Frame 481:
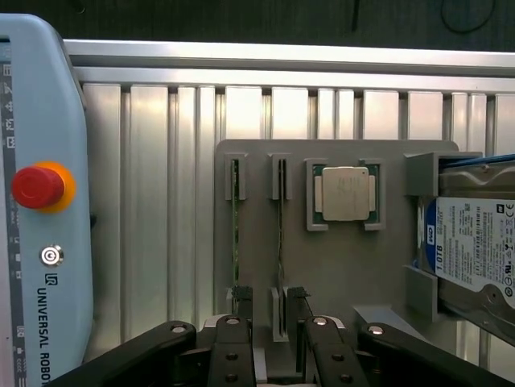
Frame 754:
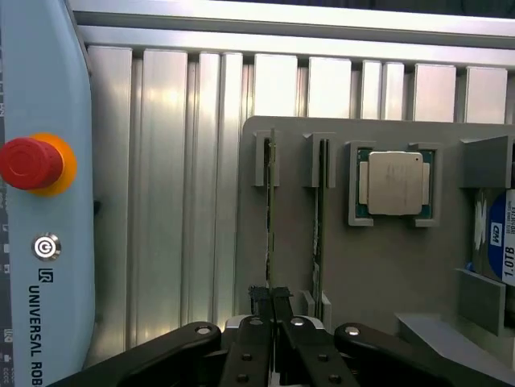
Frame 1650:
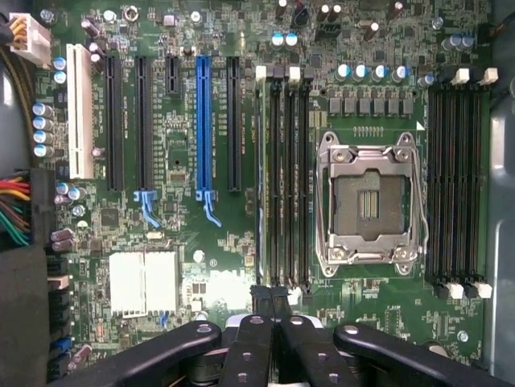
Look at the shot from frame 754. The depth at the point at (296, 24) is 9.0 inches.
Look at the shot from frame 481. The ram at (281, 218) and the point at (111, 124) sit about 6.4 inches from each other.
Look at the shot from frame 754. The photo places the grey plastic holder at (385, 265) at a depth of 9.0 inches.
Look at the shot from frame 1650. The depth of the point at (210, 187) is 8.5 inches.
